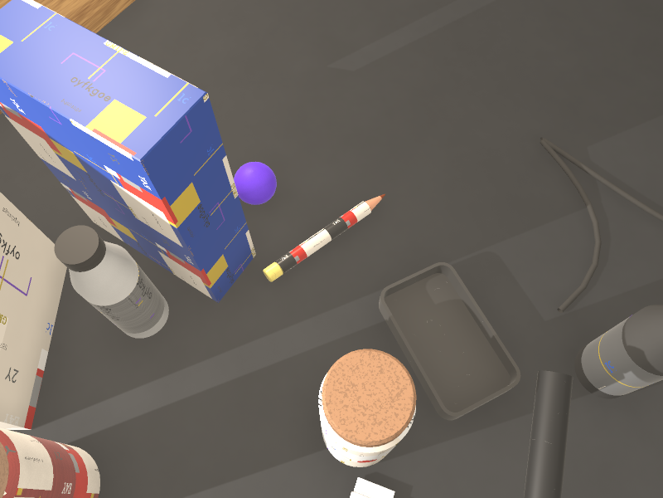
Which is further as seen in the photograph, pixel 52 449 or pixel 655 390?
pixel 655 390

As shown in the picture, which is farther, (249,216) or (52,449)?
(249,216)

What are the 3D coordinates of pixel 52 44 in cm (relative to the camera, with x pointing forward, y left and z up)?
(33.6, 17.6, 12.9)

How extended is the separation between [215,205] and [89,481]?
23.2cm

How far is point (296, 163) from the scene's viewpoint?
1.869ft

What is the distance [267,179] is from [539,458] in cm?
33.2

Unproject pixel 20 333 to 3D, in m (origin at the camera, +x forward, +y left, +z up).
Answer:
(0.437, 0.255, -0.069)

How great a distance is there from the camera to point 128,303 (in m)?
0.419

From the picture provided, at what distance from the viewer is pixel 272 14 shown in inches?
26.34

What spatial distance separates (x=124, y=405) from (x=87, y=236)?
17.0 cm

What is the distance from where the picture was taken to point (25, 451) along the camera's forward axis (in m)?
0.333

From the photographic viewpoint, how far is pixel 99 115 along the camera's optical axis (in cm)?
31.1

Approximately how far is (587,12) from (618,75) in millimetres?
107

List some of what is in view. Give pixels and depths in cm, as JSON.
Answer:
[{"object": "marker", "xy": [320, 239], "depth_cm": 51.4}, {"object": "jar", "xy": [365, 407], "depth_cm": 31.6}]

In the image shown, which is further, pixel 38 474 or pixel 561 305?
pixel 561 305

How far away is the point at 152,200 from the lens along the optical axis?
0.346 meters

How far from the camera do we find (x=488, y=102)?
60.6 centimetres

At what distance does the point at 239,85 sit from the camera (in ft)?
2.027
